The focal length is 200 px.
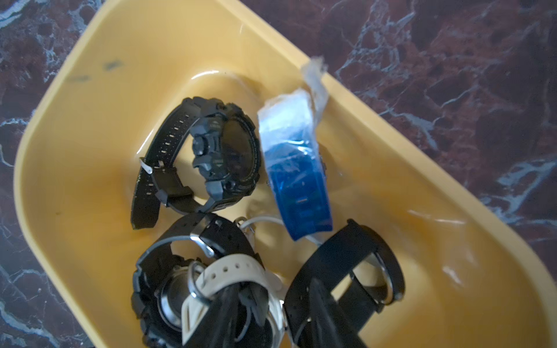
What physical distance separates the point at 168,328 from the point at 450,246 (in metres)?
0.140

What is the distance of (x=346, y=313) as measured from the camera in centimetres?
12.0

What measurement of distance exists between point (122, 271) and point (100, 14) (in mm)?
140

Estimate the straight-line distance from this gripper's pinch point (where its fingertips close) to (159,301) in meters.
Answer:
0.058

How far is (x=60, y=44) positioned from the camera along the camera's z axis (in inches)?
7.75

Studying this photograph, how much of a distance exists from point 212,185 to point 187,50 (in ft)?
0.308

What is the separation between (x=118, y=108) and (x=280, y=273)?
0.158 metres

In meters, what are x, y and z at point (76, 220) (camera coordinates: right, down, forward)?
(-0.128, 0.028, 0.128)

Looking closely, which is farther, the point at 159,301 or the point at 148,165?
the point at 148,165

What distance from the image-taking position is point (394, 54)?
0.442ft

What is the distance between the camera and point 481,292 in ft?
0.277

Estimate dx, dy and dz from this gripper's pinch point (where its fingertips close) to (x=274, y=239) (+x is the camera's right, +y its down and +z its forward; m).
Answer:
(0.001, -0.007, 0.050)

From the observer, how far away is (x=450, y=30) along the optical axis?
12.8cm

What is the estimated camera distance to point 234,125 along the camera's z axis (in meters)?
0.115

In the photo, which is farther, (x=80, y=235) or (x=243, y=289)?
(x=80, y=235)

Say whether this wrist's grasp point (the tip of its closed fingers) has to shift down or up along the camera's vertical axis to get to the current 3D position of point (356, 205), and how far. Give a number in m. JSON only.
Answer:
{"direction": "up", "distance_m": 0.031}

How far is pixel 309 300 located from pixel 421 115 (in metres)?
0.129

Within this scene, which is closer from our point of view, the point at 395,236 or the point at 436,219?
the point at 436,219

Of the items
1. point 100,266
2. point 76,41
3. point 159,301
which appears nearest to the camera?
point 159,301

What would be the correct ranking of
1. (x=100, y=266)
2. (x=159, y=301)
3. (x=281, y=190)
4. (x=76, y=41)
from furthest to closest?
(x=76, y=41) > (x=100, y=266) > (x=159, y=301) > (x=281, y=190)

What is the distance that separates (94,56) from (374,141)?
153 mm

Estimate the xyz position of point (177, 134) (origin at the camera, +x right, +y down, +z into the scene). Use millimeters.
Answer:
(-70, -28, 146)

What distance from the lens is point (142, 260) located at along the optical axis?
0.098 meters

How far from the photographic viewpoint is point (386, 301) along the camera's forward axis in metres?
0.107

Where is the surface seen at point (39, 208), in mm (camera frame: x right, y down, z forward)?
(-139, 19, 117)

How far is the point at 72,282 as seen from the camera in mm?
108

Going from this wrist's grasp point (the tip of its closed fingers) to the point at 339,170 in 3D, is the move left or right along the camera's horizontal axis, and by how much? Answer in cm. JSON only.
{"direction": "right", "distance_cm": 4.5}
